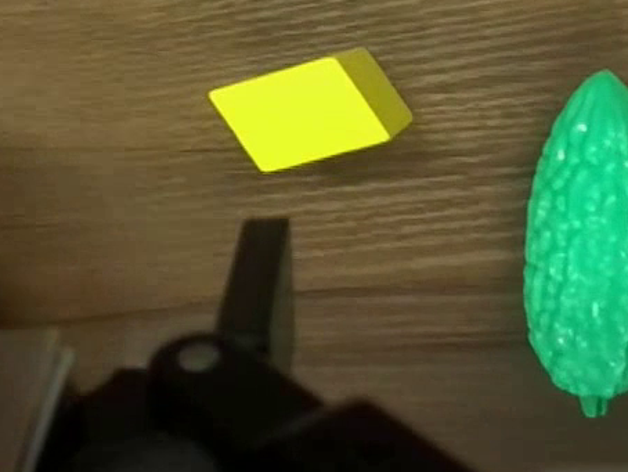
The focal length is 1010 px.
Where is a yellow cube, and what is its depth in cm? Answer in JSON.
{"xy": [313, 111], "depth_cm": 28.2}
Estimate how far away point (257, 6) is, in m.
0.324
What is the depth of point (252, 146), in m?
0.286
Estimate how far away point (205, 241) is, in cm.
33.7
